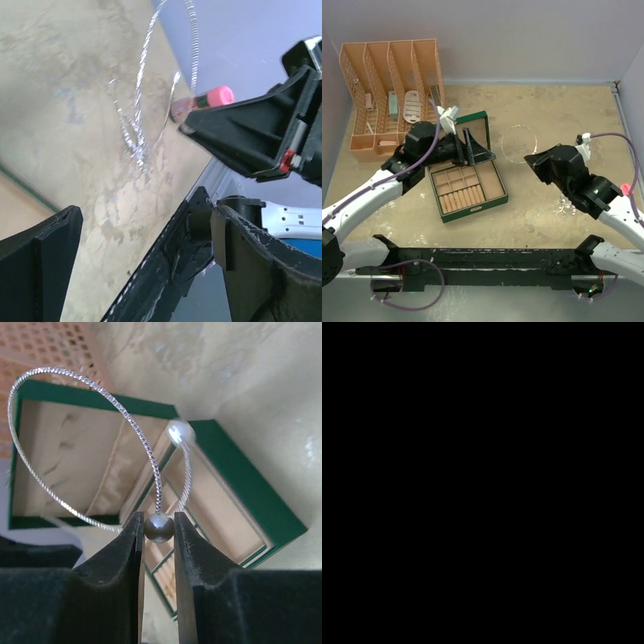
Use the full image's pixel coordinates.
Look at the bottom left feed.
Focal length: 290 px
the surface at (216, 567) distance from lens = 0.08 metres
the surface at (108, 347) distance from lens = 0.53 metres
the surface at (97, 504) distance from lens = 0.44 metres
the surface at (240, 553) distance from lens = 0.32 metres
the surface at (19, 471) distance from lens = 0.33 metres
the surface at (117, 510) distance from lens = 0.47 metres
